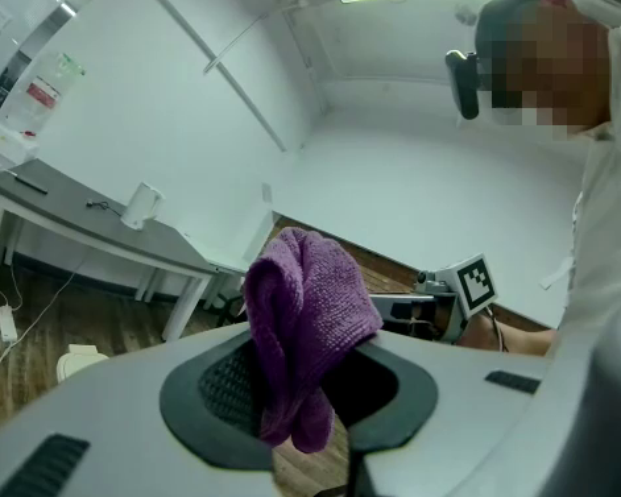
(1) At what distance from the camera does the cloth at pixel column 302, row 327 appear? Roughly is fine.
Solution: 0.1 m
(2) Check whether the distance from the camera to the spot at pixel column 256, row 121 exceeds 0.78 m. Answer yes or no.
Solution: Yes
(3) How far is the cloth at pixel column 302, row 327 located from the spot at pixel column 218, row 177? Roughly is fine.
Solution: 1.9 m
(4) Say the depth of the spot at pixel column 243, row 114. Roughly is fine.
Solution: 1.6 m
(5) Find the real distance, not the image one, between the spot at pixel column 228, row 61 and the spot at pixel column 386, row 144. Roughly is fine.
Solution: 1.8 m
